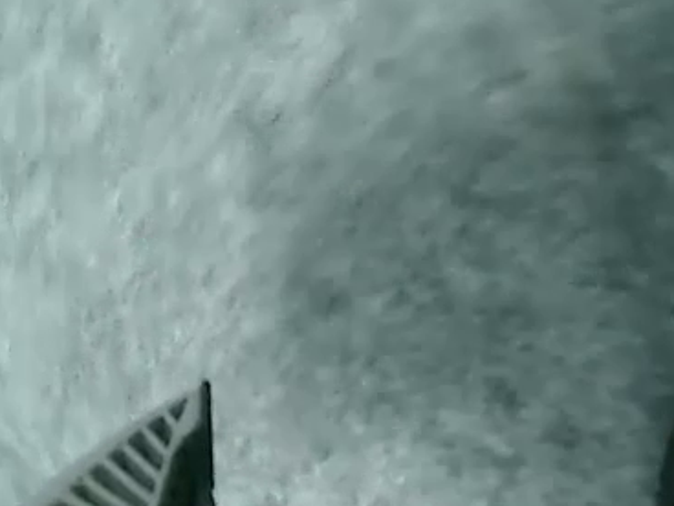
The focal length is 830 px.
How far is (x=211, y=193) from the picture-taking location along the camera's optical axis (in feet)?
0.434

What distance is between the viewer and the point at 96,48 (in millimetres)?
136

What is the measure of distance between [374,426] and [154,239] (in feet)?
0.160

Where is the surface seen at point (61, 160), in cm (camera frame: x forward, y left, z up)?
(14.6, 4.9, 1.6)

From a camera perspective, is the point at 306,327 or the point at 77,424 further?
the point at 77,424

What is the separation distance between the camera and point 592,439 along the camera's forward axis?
0.113m

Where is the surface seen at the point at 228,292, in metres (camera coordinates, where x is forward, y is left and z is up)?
(0.136, 0.018, -0.007)

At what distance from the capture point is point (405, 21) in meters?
0.111

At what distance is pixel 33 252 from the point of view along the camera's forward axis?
155 millimetres

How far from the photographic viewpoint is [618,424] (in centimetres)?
11.1

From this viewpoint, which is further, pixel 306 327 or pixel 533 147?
pixel 306 327

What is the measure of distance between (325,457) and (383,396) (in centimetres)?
1.7

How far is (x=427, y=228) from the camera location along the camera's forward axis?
0.383 feet

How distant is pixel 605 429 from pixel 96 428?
9.6 centimetres

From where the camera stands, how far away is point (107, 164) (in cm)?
14.1

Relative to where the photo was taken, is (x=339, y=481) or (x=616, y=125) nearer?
(x=616, y=125)

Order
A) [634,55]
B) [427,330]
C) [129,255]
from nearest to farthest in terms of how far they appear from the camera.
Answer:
[634,55]
[427,330]
[129,255]

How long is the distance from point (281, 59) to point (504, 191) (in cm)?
3.8

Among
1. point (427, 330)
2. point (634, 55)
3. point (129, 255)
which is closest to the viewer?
point (634, 55)

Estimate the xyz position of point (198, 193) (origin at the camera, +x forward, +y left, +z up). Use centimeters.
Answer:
(13.4, 2.2, 1.0)

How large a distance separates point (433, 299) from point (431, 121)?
0.083ft

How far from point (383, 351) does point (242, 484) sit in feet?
0.133

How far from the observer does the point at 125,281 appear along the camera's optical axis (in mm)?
146
